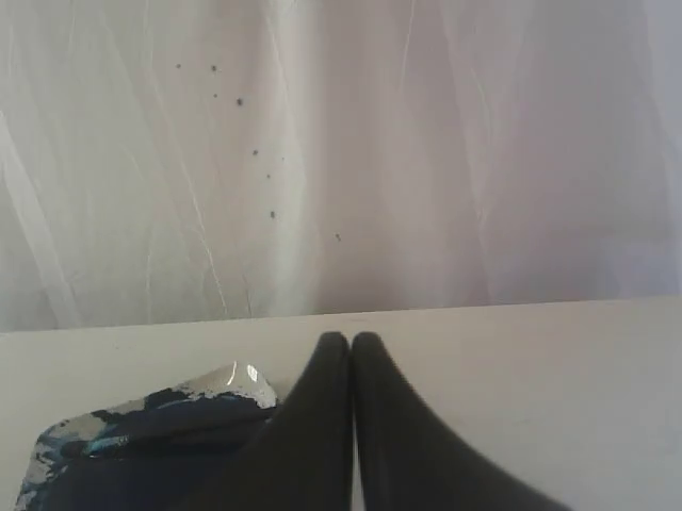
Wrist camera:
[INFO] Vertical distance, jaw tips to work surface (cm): 23.9
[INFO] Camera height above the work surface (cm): 30.1
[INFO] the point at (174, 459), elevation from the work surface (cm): 0.0
